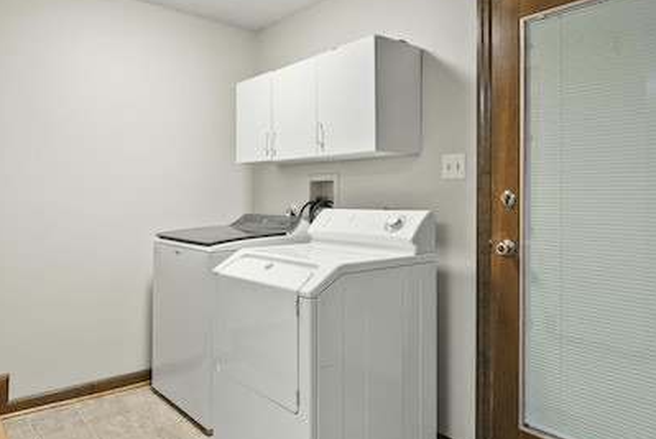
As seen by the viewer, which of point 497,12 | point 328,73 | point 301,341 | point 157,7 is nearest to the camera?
point 301,341

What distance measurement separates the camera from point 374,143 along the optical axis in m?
2.26

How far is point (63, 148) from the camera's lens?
2.68 m

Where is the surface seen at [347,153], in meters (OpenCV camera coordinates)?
(0.09, -0.33, 2.43)

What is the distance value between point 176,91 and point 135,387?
1.84 m

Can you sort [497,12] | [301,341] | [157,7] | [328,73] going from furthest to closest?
[157,7], [328,73], [497,12], [301,341]

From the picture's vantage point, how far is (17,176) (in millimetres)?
2532

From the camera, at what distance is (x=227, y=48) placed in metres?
3.35

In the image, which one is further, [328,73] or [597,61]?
[328,73]

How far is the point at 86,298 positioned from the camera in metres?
2.79

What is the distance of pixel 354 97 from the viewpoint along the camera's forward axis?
2.33 metres

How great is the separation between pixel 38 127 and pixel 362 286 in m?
1.99

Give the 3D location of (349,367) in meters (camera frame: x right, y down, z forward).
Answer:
(0.07, 0.52, 1.80)

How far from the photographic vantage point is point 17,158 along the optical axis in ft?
8.29

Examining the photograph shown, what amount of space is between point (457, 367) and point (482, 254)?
20.9 inches

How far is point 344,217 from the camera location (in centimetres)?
251

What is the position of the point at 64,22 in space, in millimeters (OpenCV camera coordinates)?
(-1463, -1098, 2647)

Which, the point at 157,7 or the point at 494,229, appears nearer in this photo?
the point at 494,229

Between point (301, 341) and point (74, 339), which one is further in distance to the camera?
point (74, 339)

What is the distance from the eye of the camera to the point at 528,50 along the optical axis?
2.00m

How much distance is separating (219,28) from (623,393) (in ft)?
9.86

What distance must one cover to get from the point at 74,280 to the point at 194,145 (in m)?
1.10

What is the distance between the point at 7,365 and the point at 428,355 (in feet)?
6.98
